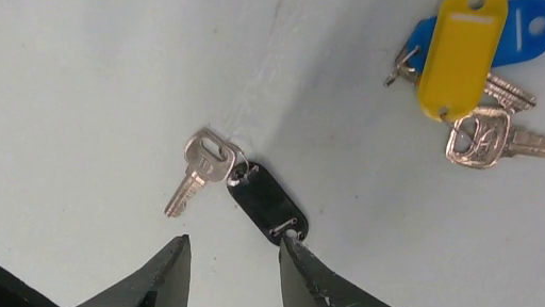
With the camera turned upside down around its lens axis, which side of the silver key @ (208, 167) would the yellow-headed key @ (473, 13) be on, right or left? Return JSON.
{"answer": "left"}

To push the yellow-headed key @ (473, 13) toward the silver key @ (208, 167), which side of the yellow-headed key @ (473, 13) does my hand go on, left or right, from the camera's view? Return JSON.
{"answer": "right"}

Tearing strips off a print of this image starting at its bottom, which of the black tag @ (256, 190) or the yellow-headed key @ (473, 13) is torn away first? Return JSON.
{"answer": "the black tag"}

